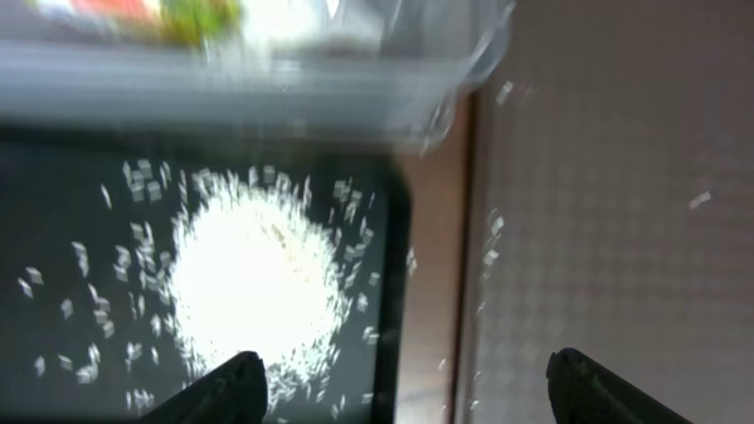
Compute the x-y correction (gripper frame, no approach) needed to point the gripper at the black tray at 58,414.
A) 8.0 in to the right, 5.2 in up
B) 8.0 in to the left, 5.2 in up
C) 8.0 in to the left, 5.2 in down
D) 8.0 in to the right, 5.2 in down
C)
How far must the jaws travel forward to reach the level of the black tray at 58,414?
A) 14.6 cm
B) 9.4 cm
B)
